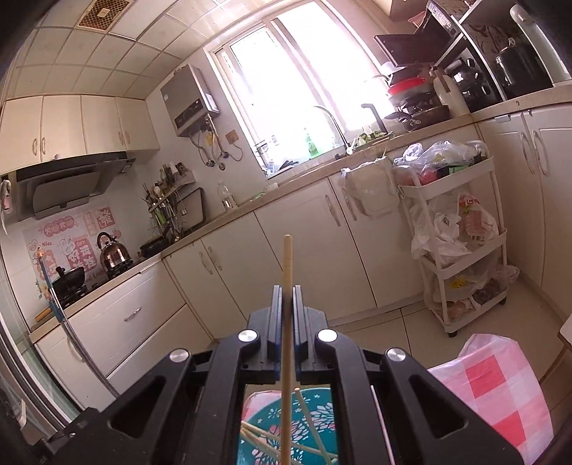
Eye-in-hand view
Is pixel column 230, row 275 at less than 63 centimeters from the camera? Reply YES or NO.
NO
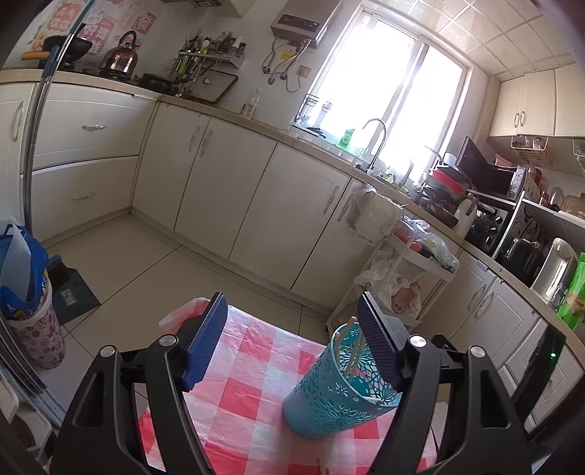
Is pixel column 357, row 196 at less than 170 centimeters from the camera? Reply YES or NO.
YES
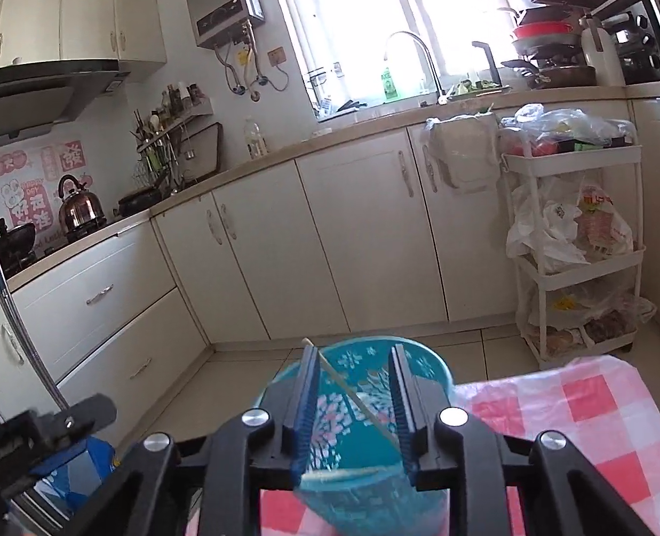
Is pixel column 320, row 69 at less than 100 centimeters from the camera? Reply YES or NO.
NO
